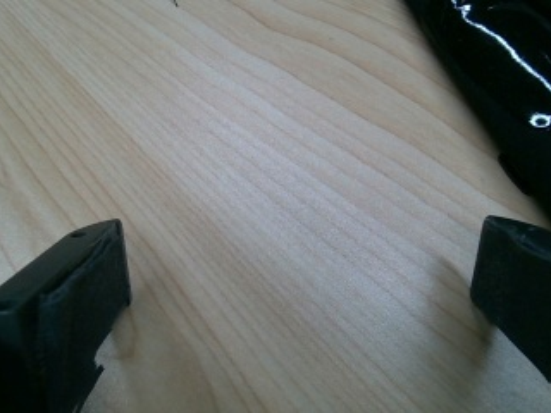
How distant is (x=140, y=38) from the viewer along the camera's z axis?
142 millimetres

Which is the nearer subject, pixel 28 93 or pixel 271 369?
pixel 271 369

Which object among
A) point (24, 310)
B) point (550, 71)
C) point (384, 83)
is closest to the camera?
point (24, 310)

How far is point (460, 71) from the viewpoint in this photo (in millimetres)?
126

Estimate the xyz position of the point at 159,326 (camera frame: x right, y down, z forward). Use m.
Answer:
(-0.029, 0.030, 0.093)

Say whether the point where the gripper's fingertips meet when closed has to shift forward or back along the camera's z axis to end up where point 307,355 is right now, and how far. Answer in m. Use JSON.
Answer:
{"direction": "back", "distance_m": 0.022}

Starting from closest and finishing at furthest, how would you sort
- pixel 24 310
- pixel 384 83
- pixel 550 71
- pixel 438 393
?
pixel 24 310, pixel 438 393, pixel 550 71, pixel 384 83

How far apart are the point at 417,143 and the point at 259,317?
0.07 metres

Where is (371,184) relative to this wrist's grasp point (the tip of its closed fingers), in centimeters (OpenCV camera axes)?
(2.3, -1.3, 0.1)

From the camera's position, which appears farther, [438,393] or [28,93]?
[28,93]

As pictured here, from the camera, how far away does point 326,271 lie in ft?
0.33

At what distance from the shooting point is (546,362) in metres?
0.07

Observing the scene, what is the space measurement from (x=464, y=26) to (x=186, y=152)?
0.10 meters

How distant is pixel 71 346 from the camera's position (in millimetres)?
61

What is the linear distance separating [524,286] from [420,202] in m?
0.04

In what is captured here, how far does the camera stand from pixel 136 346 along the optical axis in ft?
0.30

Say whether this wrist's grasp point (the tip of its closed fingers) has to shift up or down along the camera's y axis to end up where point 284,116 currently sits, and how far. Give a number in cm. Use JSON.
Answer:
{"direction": "up", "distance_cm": 3.7}

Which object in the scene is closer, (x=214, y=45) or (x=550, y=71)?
(x=550, y=71)

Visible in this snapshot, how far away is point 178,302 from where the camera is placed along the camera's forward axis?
9.6 cm

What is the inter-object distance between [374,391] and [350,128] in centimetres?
7.8

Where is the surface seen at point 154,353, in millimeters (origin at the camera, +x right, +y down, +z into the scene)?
(-30, 36, 90)

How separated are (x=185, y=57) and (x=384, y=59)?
0.07 m

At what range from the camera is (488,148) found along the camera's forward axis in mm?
121

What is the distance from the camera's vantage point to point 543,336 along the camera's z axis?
0.223 ft

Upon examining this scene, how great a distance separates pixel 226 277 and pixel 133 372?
31 mm

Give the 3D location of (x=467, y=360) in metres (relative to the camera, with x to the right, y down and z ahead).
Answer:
(0.046, 0.037, 0.091)

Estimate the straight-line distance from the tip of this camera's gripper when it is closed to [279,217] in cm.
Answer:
0.8
